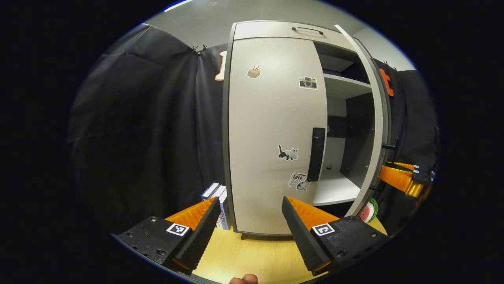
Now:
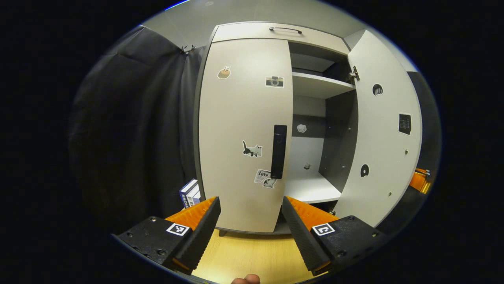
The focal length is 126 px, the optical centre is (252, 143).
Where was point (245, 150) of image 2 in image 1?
[281, 154]
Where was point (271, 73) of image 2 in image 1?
[303, 73]
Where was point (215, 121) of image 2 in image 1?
[247, 123]
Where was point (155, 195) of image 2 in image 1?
[172, 199]
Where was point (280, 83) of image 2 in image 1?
[313, 85]
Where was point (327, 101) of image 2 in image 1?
[347, 101]
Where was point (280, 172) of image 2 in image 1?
[317, 175]
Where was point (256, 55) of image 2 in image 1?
[285, 55]
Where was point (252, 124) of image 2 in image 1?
[287, 126]
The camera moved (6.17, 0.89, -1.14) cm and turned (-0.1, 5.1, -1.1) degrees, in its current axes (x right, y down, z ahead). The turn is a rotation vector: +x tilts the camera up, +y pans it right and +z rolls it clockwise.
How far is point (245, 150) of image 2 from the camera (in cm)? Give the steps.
In image 1: (281, 154)
Lens distortion: small
Without the rotation = (281, 154) rotated by (0.1, -5.1, 1.1) degrees = (269, 154)
Shift in x = 269 - 245 = 24 px
Pixels from centre = 269 - 252 = 17 px
Depth = (focal length * move right - pixels from centre * move ahead) / shift = (126 * 6.17 - 17 * (-1.14)) / 24 = (777.42 - (-19.38)) / 24 = 796.8 / 24 = 33.2 cm
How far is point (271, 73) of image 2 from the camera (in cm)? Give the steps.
In image 1: (303, 73)
Lens distortion: too large to triangulate
Depth by eye: about 29.0 cm
